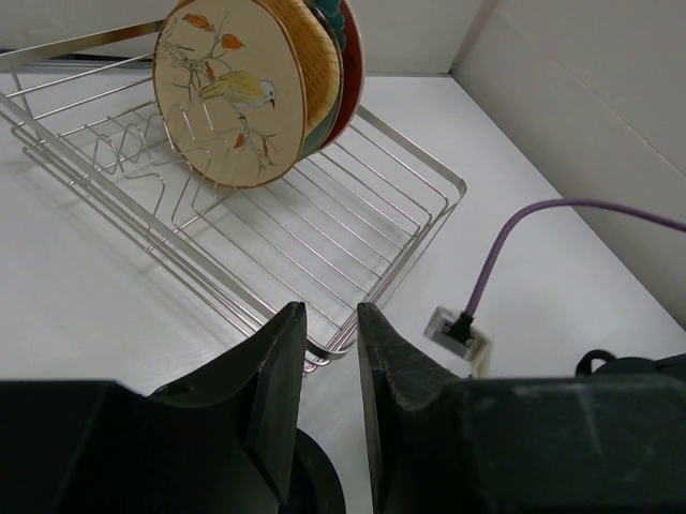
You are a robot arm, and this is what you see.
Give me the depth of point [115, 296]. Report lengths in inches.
15.3

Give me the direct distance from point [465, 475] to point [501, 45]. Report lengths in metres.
1.043

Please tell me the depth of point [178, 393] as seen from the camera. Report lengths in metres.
0.071

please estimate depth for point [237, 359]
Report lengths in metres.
0.092

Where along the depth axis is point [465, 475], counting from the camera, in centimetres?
3.2

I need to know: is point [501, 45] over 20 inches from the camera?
Yes

